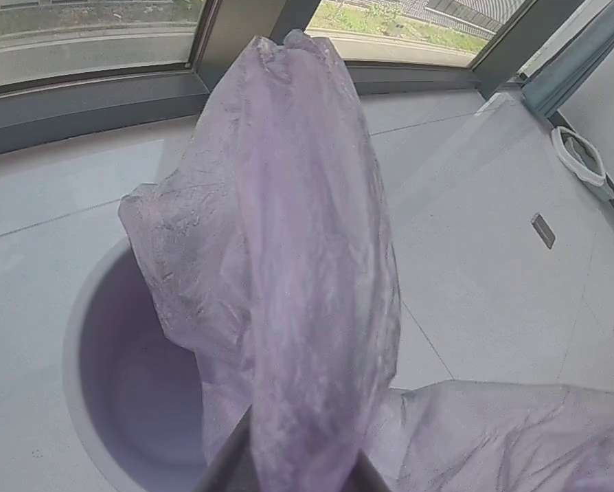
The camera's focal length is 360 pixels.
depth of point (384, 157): 0.875 m.
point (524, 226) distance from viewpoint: 1.089 m.
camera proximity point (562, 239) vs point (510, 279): Point (510, 279).
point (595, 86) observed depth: 1.924 m.
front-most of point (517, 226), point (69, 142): Point (69, 142).
